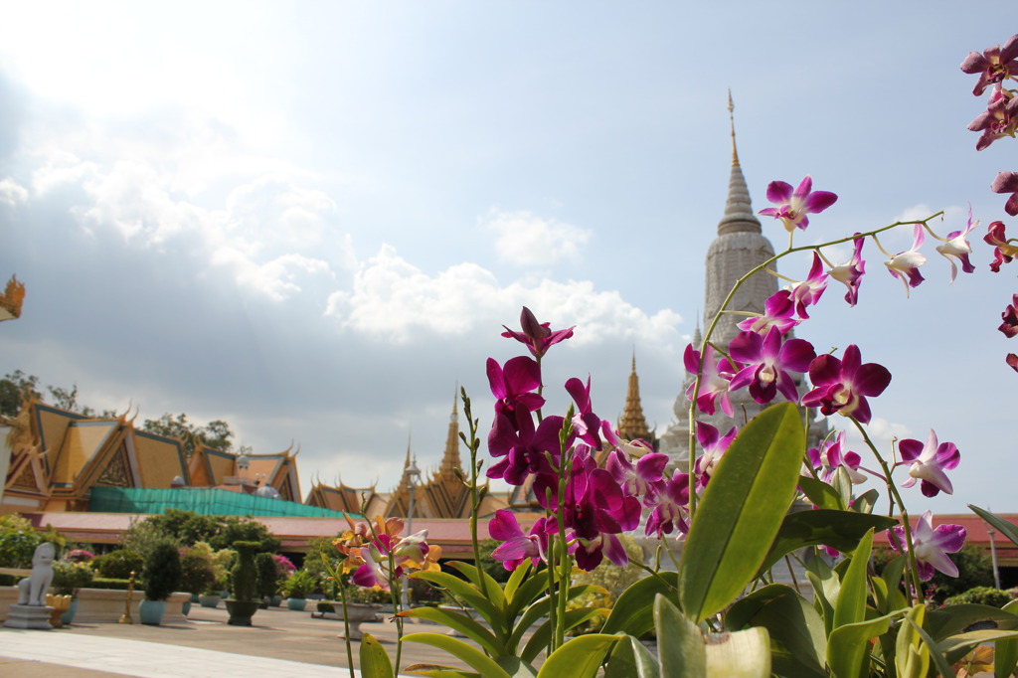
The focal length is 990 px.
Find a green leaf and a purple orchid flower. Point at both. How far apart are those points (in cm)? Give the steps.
Green leaf: at (743, 510), depth: about 55.8 cm
Purple orchid flower: at (845, 384), depth: about 59.2 cm
Gap in the image plane: about 9.8 cm
Depth gap = 59.2 - 55.8 = 3.4 cm
Distance = sqrt(gap in the image plane^2 + depth gap^2) = sqrt(9.8^2 + 3.4^2) = 10.4 cm
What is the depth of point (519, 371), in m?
0.59
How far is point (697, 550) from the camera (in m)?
0.56
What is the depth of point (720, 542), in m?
0.56
